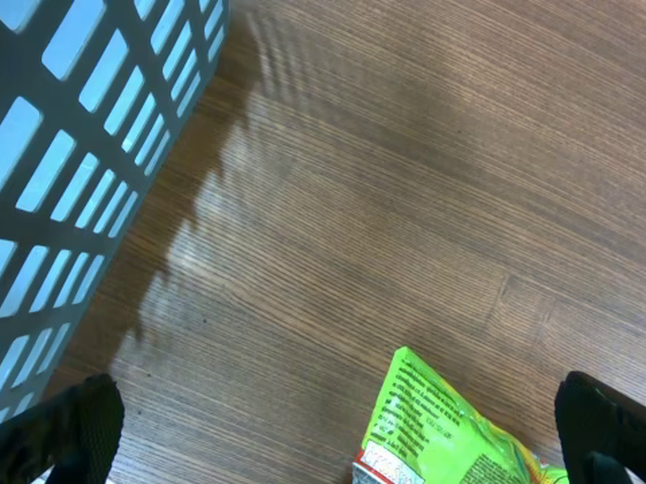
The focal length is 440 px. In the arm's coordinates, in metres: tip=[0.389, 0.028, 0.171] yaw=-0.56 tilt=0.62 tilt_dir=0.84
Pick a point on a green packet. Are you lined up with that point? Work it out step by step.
Green packet: pixel (431, 442)
Going straight down, the gripper lands at: (306, 342)
Offset right in the picture ≈ 0.072 m
Offset up in the picture ≈ -0.055 m
Picture right, in the arm's axes = (cos(yaw), sin(yaw)) = (cos(-0.56), sin(-0.56)) = (0.847, -0.531)
Picture up, in the arm's axes = (-sin(yaw), cos(yaw)) = (0.531, 0.847)
Move = offset right × picture right + offset up × picture up = 0.072 × (0.847, -0.531) + (-0.055) × (0.531, 0.847) = (0.032, -0.085) m
Target = tip + move = (0.389, 0.028) + (0.032, -0.085) = (0.421, -0.057) m
Length of the move = √(0.032² + (-0.085)²) = 0.091 m
Lined up (within 0.02 m)? 0.091 ≥ 0.02, so no
